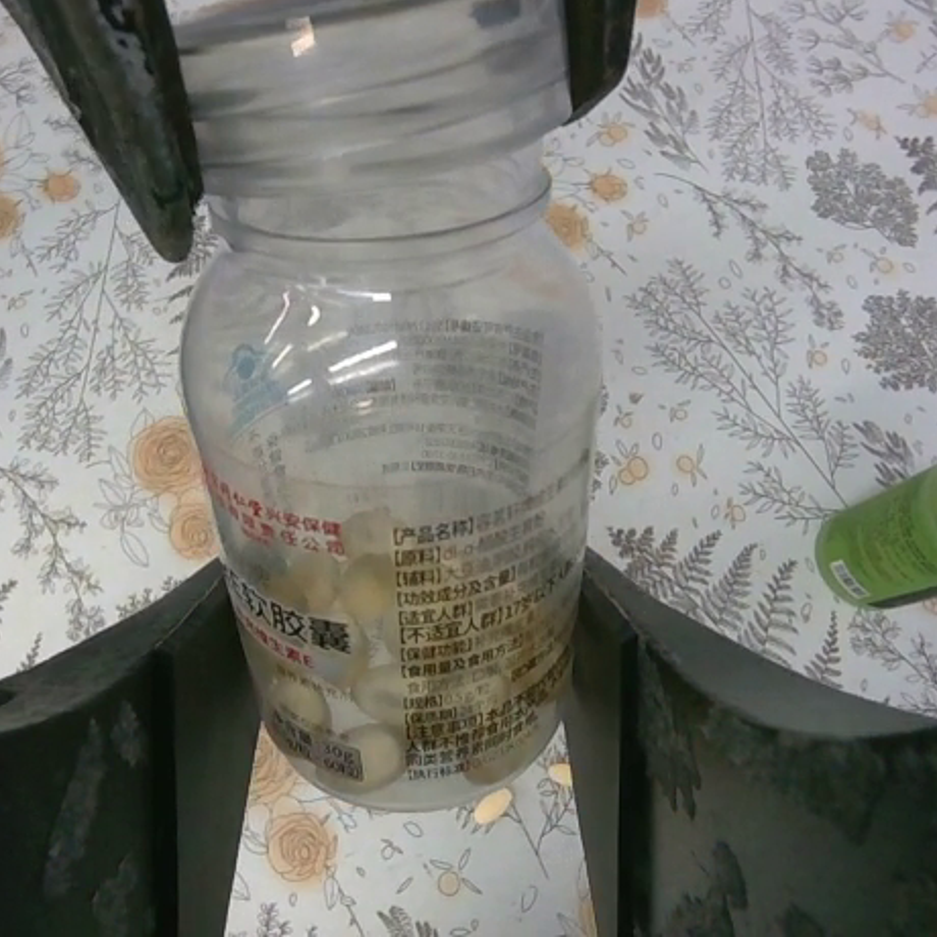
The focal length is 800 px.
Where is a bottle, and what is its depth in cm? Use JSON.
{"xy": [392, 367], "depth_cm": 7.8}
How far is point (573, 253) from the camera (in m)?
0.432
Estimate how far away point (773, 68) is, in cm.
47.6
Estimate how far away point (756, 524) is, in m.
0.385
